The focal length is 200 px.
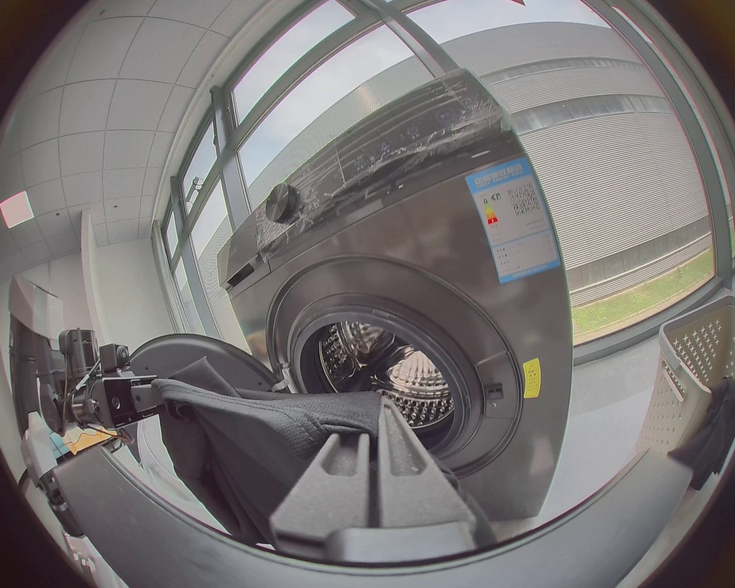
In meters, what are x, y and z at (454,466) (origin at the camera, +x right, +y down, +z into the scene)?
(0.152, 0.306, 0.267)

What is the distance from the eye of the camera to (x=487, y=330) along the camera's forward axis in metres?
0.197

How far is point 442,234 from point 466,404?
0.218m

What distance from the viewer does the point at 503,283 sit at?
0.577ft

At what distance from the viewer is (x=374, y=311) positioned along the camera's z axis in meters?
0.255

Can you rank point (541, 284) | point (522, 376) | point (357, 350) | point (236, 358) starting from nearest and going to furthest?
point (541, 284) → point (522, 376) → point (236, 358) → point (357, 350)

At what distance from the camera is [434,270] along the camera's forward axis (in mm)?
204

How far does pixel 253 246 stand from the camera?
0.313m

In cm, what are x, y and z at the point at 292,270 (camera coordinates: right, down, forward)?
(-11.7, -3.5, 29.3)

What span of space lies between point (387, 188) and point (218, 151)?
1868mm

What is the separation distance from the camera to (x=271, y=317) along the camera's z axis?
1.162 feet

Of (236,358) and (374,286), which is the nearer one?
(374,286)

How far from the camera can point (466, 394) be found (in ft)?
0.741

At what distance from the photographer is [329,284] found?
280 millimetres

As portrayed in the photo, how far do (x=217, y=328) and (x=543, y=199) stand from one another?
2864 mm

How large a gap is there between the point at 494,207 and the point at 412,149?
99mm

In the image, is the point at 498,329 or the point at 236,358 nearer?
the point at 498,329

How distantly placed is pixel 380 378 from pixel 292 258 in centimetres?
52.2

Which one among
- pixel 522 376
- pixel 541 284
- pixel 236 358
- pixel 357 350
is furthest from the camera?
pixel 357 350

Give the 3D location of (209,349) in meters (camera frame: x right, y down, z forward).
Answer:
(-0.311, 0.109, 0.317)

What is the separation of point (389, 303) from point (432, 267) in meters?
0.072

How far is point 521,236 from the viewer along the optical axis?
15.7cm

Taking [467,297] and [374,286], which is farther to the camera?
[374,286]
